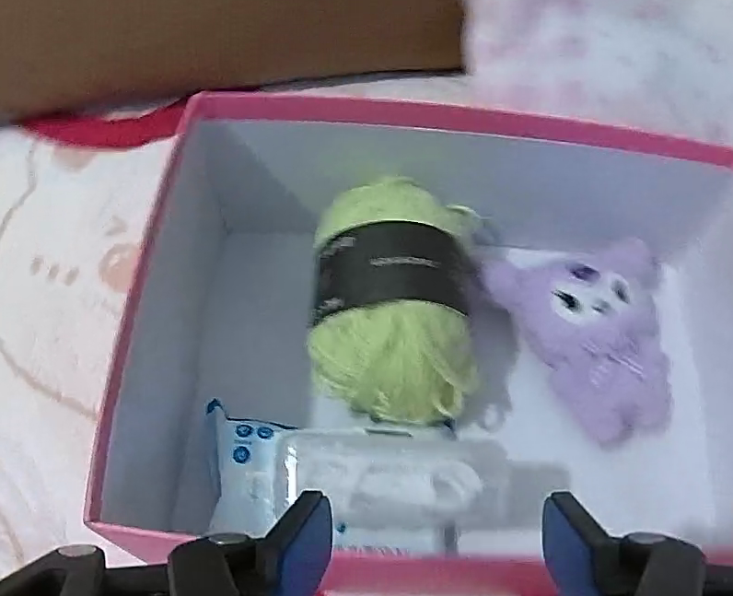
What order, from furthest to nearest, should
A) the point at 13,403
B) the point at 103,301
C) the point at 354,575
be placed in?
the point at 103,301 → the point at 13,403 → the point at 354,575

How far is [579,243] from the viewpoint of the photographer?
39.1 cm

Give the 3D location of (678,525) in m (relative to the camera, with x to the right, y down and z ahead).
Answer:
(0.161, 0.117, 0.318)

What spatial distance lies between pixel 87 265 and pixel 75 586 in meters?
0.342

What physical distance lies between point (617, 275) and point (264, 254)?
19.9 centimetres

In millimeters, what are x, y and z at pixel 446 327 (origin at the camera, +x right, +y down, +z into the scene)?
(35, 13, 304)

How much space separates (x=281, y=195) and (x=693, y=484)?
10.77 inches

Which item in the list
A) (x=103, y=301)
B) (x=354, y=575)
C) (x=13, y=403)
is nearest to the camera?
(x=354, y=575)

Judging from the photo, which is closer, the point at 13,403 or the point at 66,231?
the point at 13,403

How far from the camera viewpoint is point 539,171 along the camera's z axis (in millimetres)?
343

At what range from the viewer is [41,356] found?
362 millimetres

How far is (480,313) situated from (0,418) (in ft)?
0.904

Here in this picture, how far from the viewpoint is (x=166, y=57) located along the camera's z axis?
41.7 centimetres

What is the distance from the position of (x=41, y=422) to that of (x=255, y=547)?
0.286 m

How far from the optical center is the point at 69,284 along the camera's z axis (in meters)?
0.386

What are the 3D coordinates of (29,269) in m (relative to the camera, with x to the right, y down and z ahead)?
(-0.209, -0.020, 0.392)

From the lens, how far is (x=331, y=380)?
31.7 cm

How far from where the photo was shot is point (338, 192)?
36.9 cm

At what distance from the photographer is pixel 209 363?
1.183 ft

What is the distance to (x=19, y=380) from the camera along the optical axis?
0.353 metres

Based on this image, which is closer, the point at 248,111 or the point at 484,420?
the point at 248,111

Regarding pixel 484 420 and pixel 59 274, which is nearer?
pixel 484 420

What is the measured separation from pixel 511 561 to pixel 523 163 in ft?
0.667
